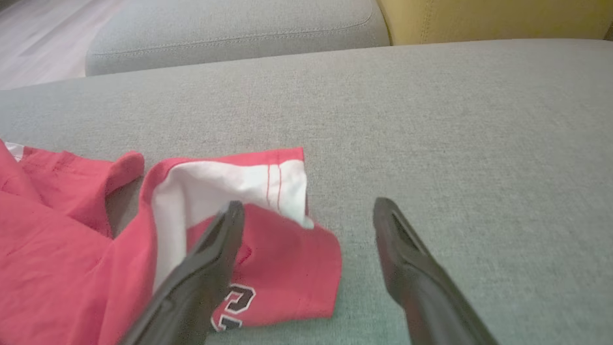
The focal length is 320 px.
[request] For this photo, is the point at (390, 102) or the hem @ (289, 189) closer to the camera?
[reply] the hem @ (289, 189)
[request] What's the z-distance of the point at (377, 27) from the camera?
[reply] about 56.2 cm
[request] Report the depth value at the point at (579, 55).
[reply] about 33.6 cm
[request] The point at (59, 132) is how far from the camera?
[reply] about 30.2 cm
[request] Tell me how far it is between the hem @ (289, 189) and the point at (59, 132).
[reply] about 28.5 cm
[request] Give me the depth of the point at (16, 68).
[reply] about 141.8 cm
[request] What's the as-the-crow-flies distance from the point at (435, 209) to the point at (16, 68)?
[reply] about 192.1 cm
